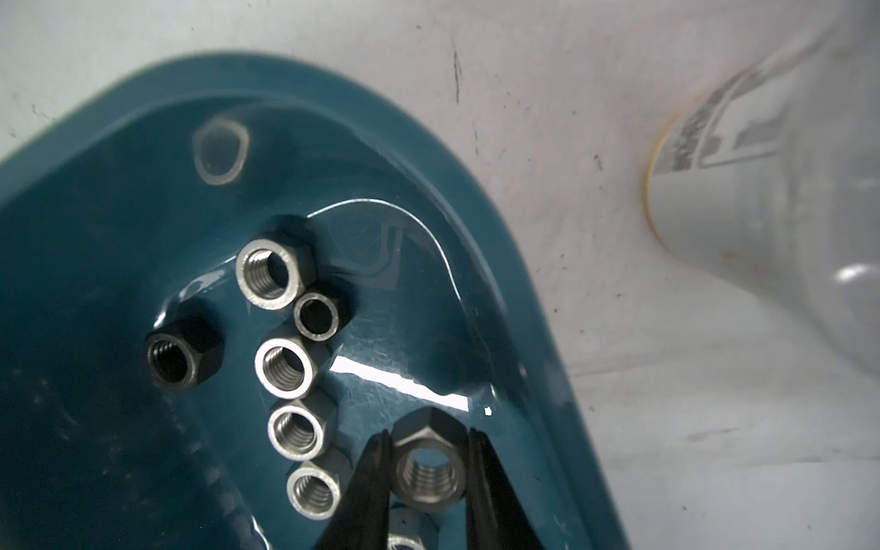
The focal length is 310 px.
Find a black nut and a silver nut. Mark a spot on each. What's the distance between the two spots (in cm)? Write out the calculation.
Black nut: pixel (184, 348), depth ~ 11.6 cm
Silver nut: pixel (319, 480), depth ~ 13.1 cm
Offset across the image ~ 7.2 cm
Depth offset = 13.1 - 11.6 = 1.5 cm
Straight-line distance = sqrt(offset across the image**2 + depth offset**2) = sqrt(7.2**2 + 1.5**2) = 7.4 cm
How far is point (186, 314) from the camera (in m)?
0.13
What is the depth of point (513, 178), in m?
0.10
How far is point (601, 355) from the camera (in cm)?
10.8
